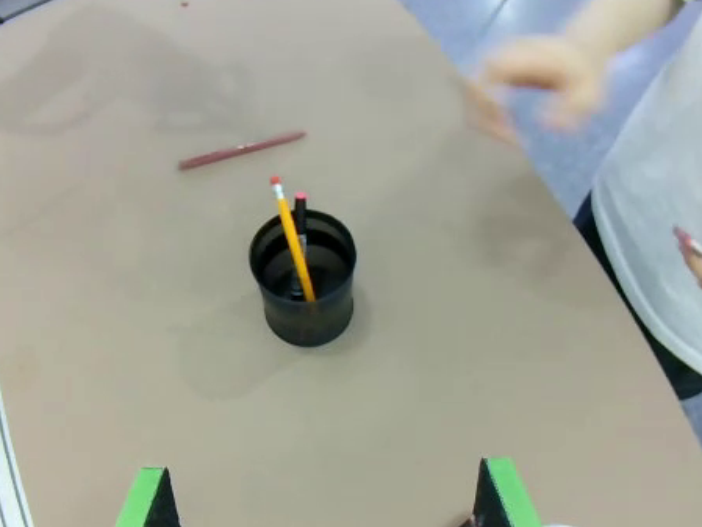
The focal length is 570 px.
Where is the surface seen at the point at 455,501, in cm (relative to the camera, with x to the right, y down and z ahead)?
(9.0, 19.6, 44.1)

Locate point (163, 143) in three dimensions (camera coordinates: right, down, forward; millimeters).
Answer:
(-210, -139, 611)

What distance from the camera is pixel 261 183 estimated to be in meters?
0.58

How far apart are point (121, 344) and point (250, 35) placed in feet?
1.42

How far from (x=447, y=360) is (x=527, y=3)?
223.7 cm

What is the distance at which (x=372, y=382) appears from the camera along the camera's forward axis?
0.49 metres

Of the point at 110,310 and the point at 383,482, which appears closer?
the point at 383,482

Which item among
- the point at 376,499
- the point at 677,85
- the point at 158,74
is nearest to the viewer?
the point at 376,499

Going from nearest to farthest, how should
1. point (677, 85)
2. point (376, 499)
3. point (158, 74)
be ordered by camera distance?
point (376, 499)
point (677, 85)
point (158, 74)

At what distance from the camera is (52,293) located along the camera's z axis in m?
0.52

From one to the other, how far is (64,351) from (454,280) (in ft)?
1.25

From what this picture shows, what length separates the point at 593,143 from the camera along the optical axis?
1.88 metres

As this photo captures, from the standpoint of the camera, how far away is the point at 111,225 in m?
0.56

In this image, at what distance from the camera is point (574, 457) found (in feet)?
1.50

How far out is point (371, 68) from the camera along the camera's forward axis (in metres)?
0.67

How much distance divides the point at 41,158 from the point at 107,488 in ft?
1.31

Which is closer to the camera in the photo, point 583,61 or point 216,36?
point 583,61

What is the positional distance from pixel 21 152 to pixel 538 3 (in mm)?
2280

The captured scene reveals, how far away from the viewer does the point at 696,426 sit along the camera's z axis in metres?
1.40

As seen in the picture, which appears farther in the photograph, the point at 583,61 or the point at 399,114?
the point at 399,114

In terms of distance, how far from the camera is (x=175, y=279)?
532mm

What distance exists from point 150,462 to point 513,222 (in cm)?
41.8

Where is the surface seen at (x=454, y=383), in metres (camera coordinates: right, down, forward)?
(0.092, 0.105, 0.489)
